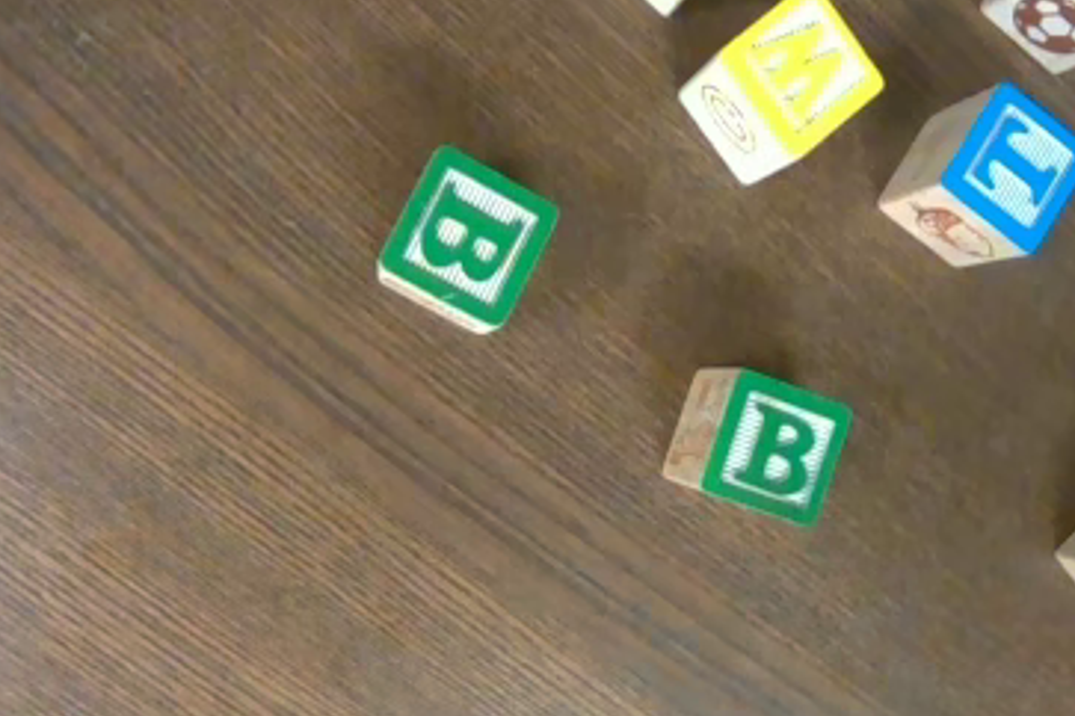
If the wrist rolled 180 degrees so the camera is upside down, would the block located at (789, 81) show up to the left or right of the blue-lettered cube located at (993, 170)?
right

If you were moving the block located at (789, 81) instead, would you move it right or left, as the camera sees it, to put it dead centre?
left

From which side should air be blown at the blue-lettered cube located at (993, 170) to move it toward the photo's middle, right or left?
right

